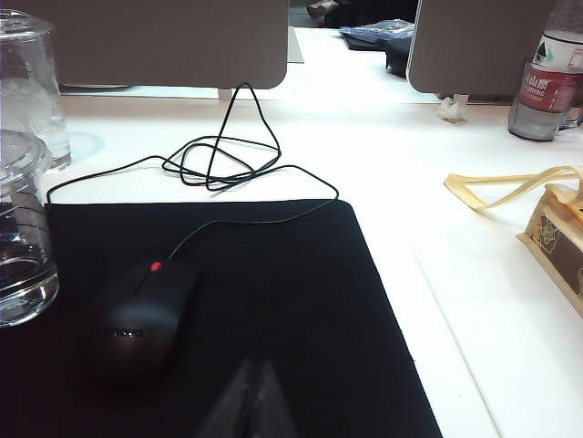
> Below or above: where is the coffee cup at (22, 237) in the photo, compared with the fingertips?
above
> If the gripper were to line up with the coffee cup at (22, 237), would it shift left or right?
left
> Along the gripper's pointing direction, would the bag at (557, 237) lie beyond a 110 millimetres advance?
yes
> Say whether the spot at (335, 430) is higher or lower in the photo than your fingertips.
lower
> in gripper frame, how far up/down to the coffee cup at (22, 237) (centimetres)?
down: 6.1 centimetres
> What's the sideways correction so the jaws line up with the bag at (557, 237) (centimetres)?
right: 21.4 centimetres
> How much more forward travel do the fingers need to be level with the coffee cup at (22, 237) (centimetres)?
14.4 centimetres
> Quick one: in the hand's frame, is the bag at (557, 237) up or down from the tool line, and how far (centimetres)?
down: 10.7 centimetres
